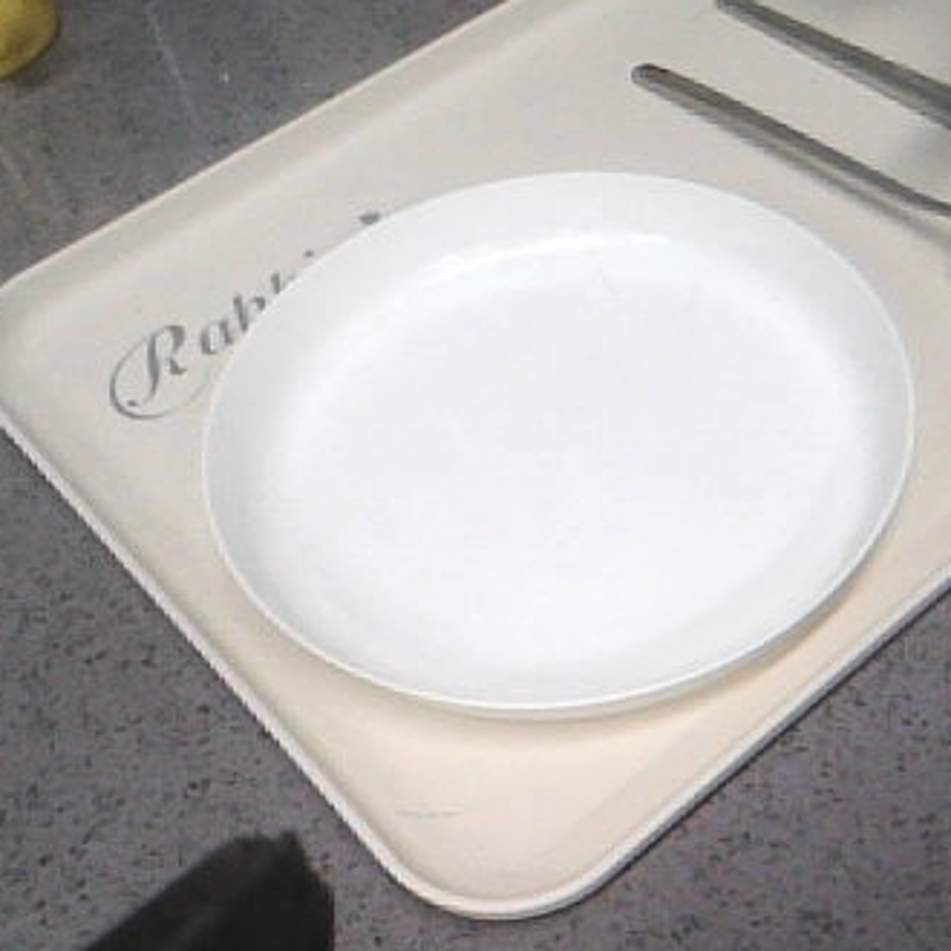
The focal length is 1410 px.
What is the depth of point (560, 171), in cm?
45.1
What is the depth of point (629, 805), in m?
0.318
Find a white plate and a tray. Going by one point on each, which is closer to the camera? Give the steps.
White plate: at (563, 439), depth: about 38.1 cm
Tray: at (497, 819), depth: about 32.1 cm
Compare the depths: 32.1 < 38.1
Closer: tray
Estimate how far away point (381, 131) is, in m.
0.467
